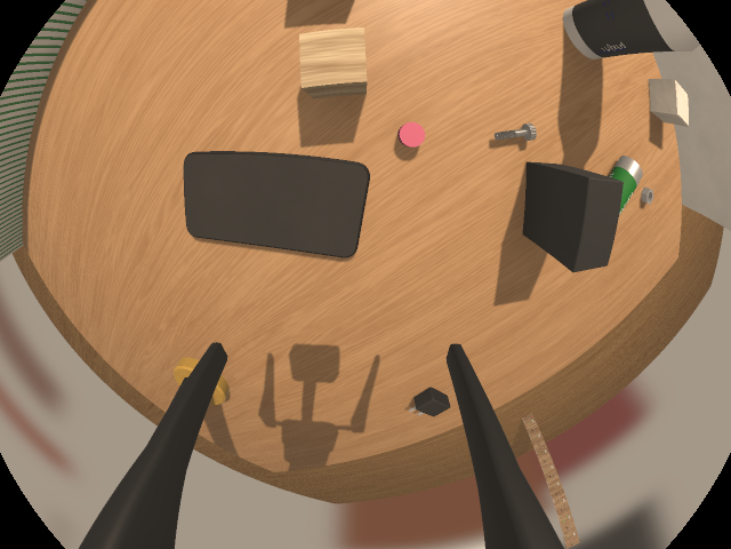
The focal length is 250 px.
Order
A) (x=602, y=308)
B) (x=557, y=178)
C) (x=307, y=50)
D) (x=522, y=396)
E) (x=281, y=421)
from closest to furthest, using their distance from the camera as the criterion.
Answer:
(x=307, y=50), (x=557, y=178), (x=602, y=308), (x=281, y=421), (x=522, y=396)

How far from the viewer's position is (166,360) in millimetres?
291

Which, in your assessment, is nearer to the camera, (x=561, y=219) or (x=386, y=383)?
(x=561, y=219)

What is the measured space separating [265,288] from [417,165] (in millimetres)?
172

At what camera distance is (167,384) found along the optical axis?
0.326 meters

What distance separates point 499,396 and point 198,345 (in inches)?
17.42

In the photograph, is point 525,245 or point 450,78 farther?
point 525,245

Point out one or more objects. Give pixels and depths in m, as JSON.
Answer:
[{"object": "box", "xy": [571, 214], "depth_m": 0.128}, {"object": "phone", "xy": [276, 200], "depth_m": 0.179}, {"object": "battery", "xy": [627, 176], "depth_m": 0.138}, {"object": "bolt", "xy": [525, 132], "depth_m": 0.149}, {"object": "charger", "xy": [431, 403], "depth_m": 0.284}, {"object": "cube", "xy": [334, 62], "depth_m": 0.109}]

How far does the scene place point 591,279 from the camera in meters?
0.226

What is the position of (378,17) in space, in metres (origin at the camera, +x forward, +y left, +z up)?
(0.117, -0.010, 0.188)

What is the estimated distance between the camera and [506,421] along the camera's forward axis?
200.7 centimetres

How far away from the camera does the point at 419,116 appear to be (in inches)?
6.18

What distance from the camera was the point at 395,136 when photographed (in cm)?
16.5

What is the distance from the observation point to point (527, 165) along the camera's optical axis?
169 millimetres

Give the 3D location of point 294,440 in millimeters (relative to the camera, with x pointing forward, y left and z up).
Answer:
(390, 134, -311)

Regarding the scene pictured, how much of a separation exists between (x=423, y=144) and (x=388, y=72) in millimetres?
61

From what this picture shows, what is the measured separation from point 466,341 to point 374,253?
5.93 inches

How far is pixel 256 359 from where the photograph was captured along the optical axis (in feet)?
0.905
